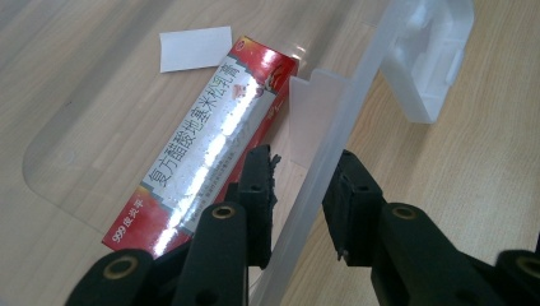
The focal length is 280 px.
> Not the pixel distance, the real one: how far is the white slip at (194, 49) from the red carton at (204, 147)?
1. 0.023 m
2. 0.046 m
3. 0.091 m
3
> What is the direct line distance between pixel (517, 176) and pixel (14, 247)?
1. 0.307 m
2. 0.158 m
1
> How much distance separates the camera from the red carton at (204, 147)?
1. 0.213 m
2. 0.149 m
2
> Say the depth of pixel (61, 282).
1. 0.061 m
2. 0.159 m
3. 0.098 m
2
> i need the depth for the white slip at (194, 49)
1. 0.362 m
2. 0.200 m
2
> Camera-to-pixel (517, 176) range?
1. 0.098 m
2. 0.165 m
2
